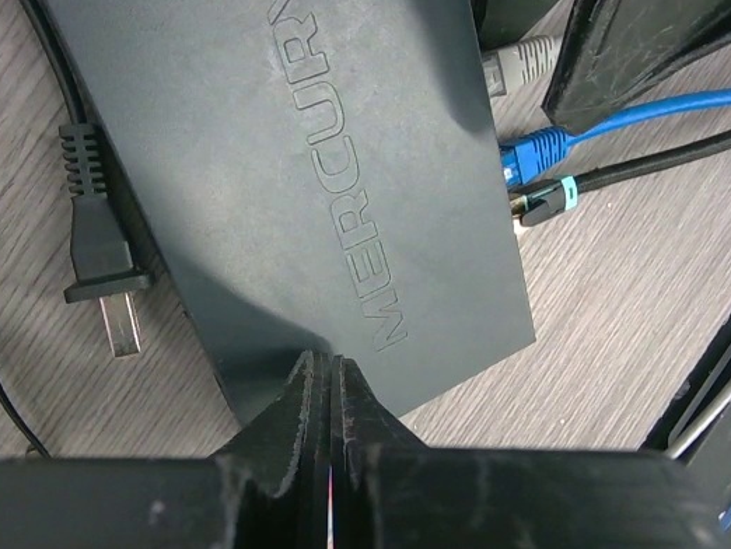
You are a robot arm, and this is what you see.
How far does the surface at (28, 289) lie from the point of view of this shot, in millimetres? Tell me briefly.
=> Close to 139 millimeters.
How far into the scene is the switch at (312, 143), counting from the camera, in millimetres? Tell me briefly.
=> Estimated at 138 millimeters.
From where this photo was taken, how far away is the surface at (605, 238), in millimetres? Tell me briefly.
=> Somewhere near 226 millimeters.
Along the viewing direction, how far away is the surface at (340, 52), in millimetres? Tell me briefly.
=> The surface at (340, 52) sits about 137 millimeters away.
Where along the depth axis is the loose black power plug at (102, 248), counting from the camera, in millimetres? Tell me briefly.
=> About 126 millimeters from the camera.
how much farther is the surface at (598, 242) compared to the surface at (574, 53)
In millimetres, please. Tell me briefly.
=> Close to 97 millimeters.
